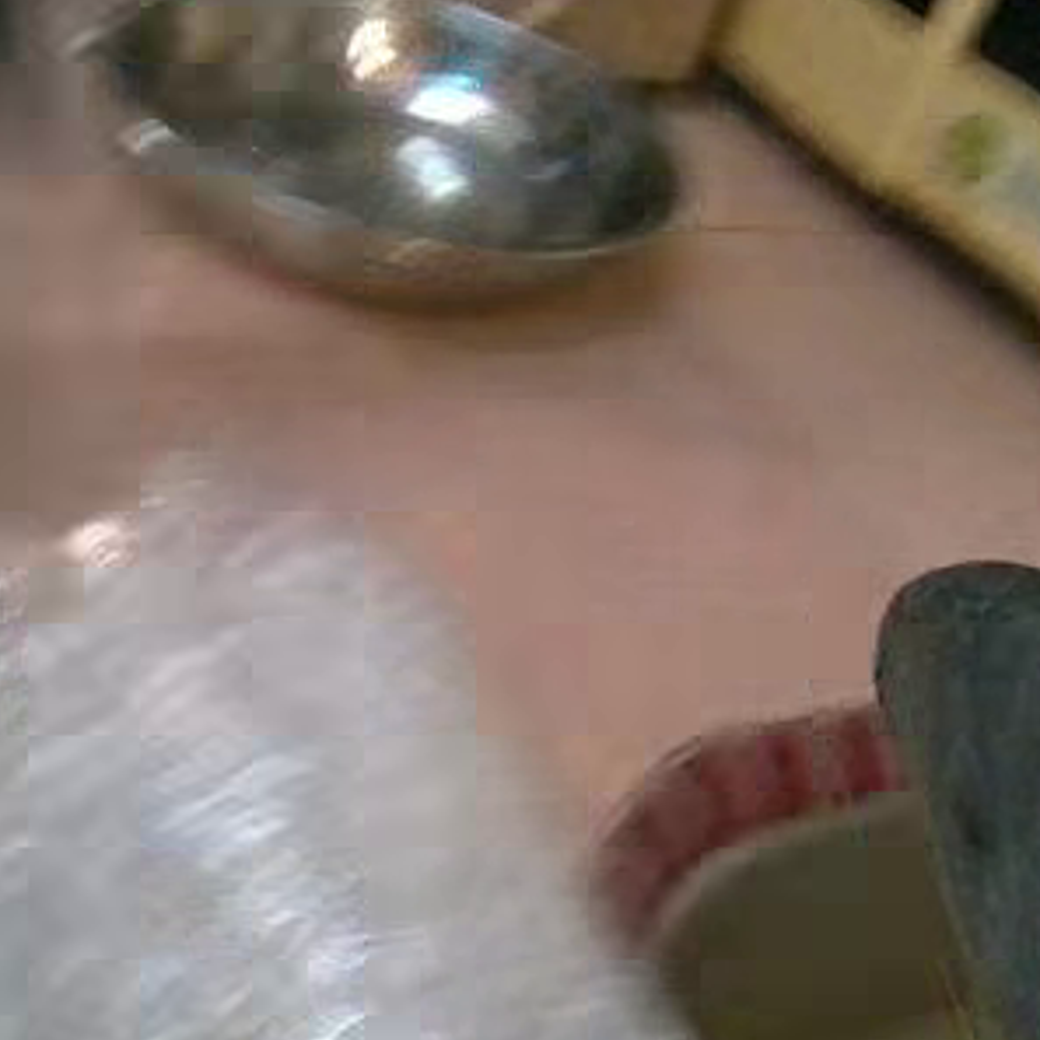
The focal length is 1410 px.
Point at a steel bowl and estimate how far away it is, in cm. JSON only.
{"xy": [407, 148], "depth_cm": 42.3}
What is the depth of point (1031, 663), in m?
0.082
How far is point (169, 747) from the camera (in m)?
0.207
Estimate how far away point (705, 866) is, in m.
0.263
